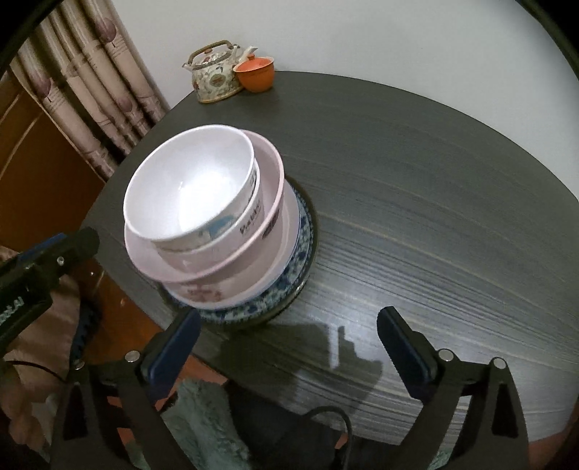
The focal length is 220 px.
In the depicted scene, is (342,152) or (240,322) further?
(342,152)

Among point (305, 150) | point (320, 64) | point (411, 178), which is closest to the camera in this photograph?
point (411, 178)

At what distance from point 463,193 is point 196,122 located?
51.9 cm

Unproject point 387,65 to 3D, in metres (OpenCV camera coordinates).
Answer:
(0.216, -0.392, 0.336)

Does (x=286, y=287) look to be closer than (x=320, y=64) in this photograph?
Yes

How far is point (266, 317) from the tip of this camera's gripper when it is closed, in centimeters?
8.6

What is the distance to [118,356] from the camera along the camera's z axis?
0.862m

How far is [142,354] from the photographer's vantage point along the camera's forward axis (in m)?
0.064

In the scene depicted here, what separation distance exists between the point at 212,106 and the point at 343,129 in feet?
1.057

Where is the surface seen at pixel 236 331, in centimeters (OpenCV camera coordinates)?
(-5.4, 8.9, 21.3)

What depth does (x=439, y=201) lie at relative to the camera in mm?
238

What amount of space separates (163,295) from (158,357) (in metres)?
0.206

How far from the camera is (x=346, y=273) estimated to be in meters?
0.221

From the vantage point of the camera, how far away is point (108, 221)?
32.7 cm

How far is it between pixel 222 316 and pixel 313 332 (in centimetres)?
9.0

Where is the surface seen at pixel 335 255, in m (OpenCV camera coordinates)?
(0.049, 0.011, 0.231)

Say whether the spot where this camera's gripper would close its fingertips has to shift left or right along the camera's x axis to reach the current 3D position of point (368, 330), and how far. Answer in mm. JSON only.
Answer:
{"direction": "right", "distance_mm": 76}

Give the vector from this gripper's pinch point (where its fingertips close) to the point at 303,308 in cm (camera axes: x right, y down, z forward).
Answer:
(1.3, 2.6, 8.4)

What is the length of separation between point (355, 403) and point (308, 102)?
0.474 m

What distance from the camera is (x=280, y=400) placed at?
17.6 cm

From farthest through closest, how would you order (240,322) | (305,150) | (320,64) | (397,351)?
(320,64) → (305,150) → (240,322) → (397,351)

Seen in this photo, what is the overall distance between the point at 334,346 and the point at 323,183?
0.192 metres

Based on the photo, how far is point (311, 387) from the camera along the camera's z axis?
0.179 meters

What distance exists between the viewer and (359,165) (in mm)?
280

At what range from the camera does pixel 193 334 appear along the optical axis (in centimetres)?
9.4

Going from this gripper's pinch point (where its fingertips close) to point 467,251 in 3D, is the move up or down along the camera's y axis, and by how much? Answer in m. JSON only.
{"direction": "up", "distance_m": 0.028}

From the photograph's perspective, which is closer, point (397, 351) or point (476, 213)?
point (397, 351)
